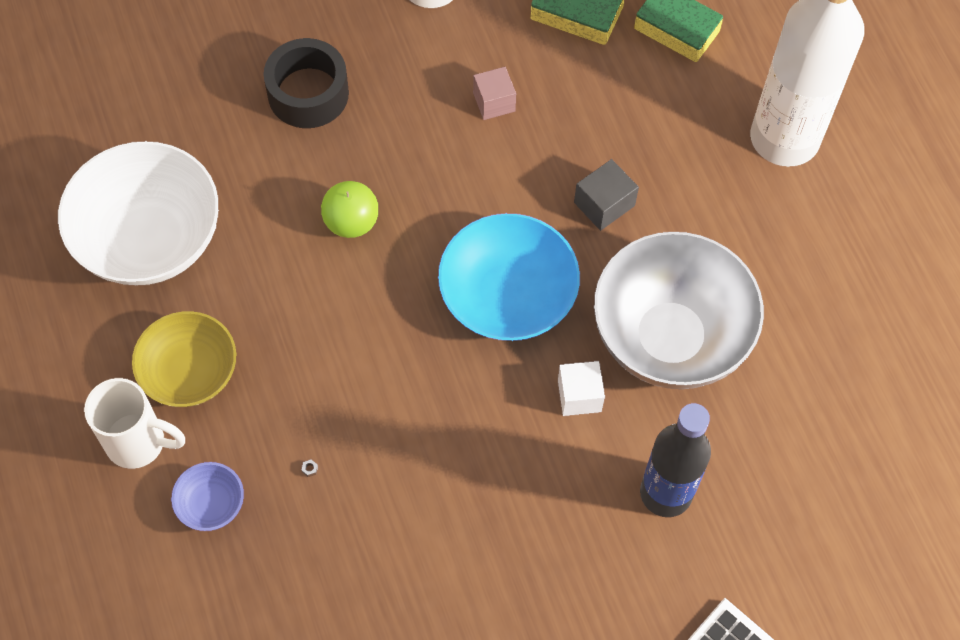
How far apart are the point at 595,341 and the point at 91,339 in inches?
23.27

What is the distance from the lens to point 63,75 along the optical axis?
6.516 ft

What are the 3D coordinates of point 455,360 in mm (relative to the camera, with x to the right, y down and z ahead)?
(-29, 47, 1827)

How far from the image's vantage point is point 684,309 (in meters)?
1.854

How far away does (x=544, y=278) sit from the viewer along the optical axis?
186.8 cm

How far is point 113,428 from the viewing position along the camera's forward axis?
5.848ft

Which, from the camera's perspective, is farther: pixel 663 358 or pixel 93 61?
pixel 93 61

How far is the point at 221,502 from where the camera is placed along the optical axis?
1.747 m

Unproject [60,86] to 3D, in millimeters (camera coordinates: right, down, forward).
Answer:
(-531, -295, 1979)

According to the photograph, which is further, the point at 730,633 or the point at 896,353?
the point at 896,353

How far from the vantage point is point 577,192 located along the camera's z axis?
6.192 ft

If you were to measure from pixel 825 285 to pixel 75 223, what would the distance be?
0.897 meters

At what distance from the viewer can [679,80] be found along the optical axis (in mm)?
1994

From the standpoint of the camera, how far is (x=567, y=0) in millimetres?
2003

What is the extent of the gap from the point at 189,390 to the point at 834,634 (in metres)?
0.772

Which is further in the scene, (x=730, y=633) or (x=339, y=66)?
(x=339, y=66)

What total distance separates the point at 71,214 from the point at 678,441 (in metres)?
0.775

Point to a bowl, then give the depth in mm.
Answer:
[184,359], 1819 mm

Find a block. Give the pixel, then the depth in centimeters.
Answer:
(606,194), 186.7 centimeters
